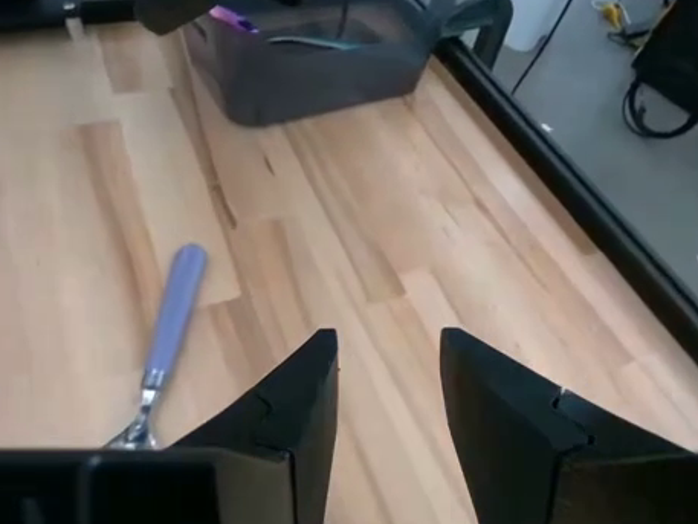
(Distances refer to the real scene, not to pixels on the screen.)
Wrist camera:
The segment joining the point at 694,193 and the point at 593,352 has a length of one thousand eight hundred sixteen millimetres.
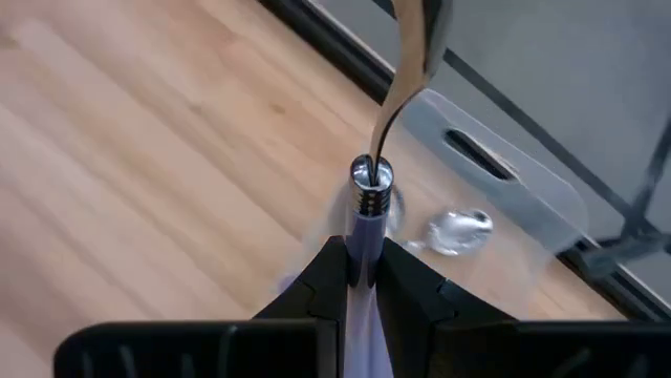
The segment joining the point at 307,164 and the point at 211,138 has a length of seventy-three millimetres.
